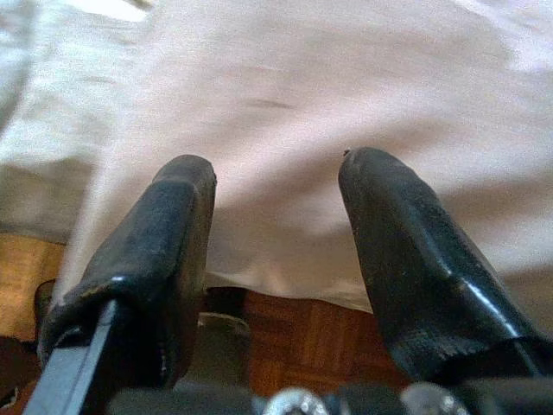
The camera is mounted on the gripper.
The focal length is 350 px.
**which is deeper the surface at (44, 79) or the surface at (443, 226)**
the surface at (44, 79)

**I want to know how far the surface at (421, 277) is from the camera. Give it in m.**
0.059 m

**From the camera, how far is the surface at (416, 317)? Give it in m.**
0.062 m

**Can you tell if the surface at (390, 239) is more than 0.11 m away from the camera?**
no

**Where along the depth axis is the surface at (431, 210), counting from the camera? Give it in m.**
0.064 m

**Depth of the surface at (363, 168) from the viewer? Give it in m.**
0.083 m

